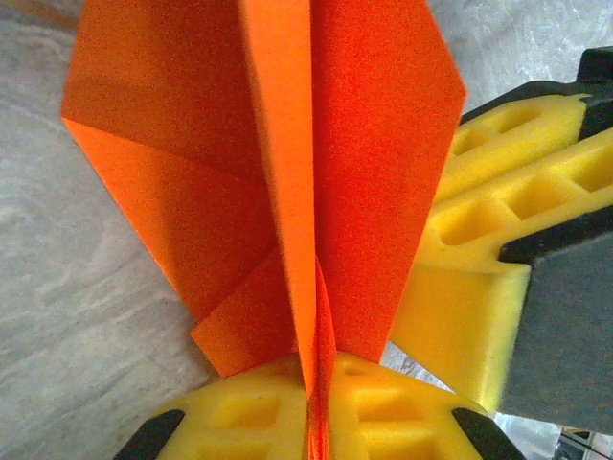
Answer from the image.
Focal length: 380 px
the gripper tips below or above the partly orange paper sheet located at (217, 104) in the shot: Below.
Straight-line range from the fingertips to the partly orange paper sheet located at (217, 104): 66 millimeters.
